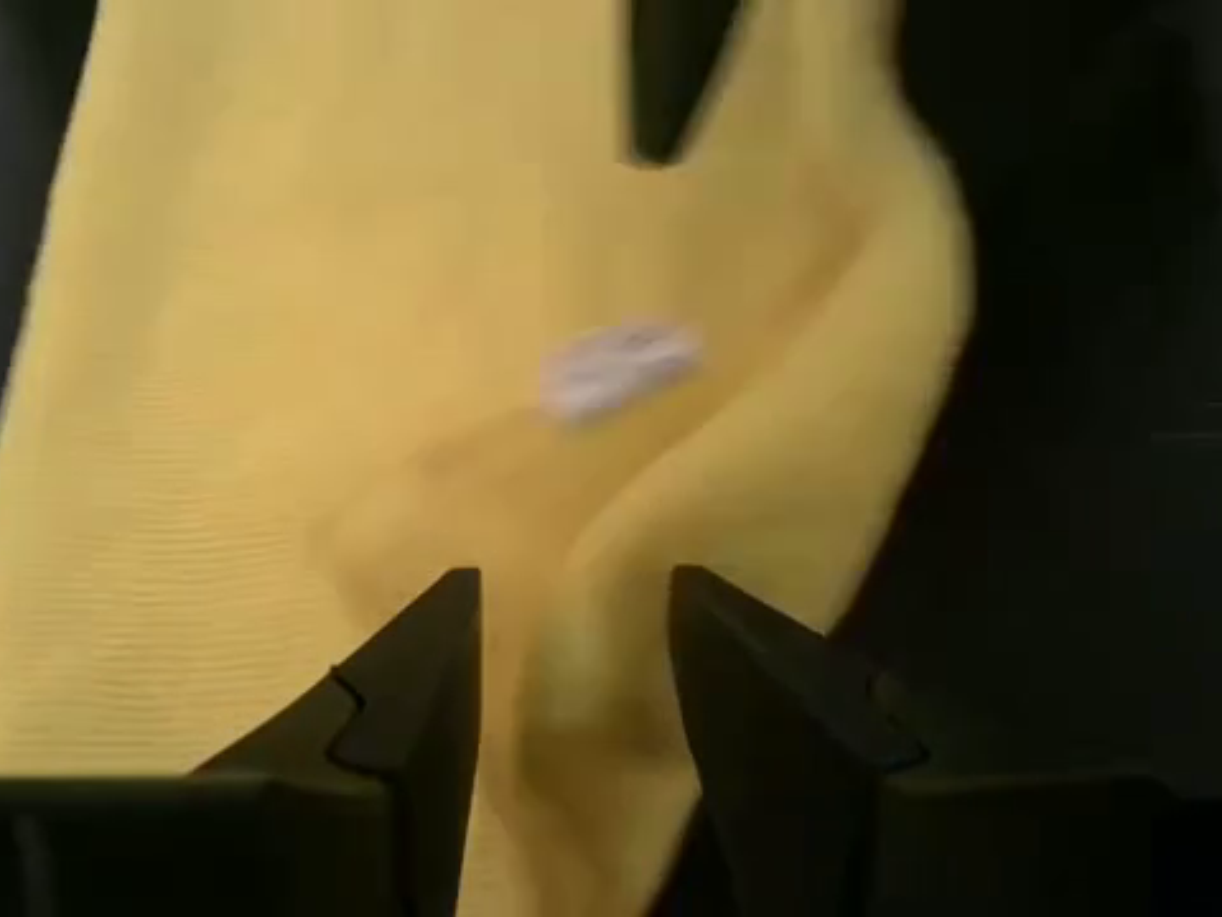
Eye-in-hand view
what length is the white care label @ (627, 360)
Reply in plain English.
The maximum extent of the white care label @ (627, 360) is roughly 0.025 m.
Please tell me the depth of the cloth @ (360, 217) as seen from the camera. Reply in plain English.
As far as I can tell, the cloth @ (360, 217) is 0.160 m from the camera.
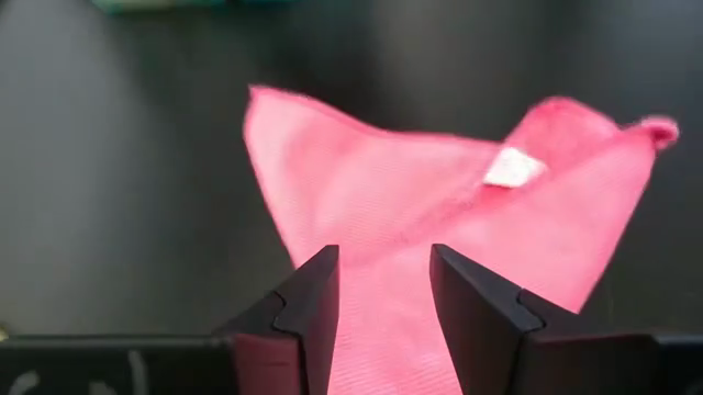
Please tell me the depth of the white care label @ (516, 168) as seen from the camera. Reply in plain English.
As far as I can tell, the white care label @ (516, 168) is 0.192 m from the camera.
